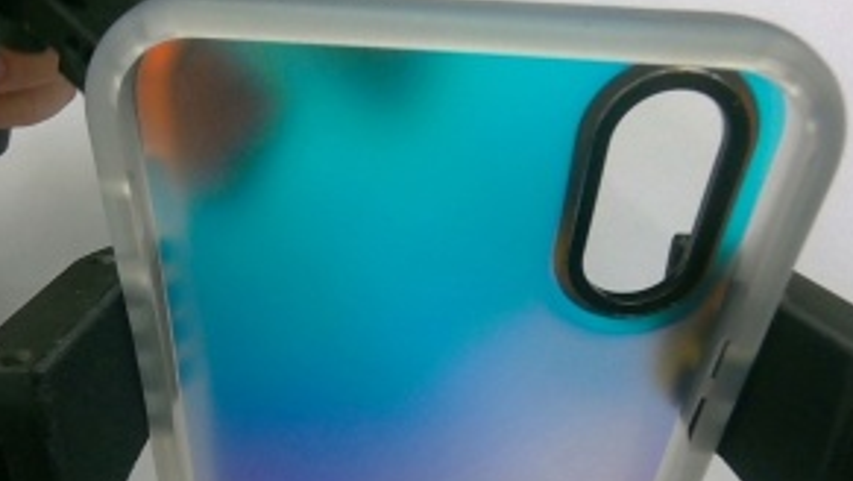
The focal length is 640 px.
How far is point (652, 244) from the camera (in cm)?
24.4
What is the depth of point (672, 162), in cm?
26.5
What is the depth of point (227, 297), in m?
0.071
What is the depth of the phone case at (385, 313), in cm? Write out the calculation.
Physical span ≈ 7.2 cm
Endpoints: (130, 313), (772, 313)
Span in pixels = 772 − 130 = 642 px
Depth = focal length × physical span ÷ span in pixels = 640 × 7.2 ÷ 642 = 7.2 cm
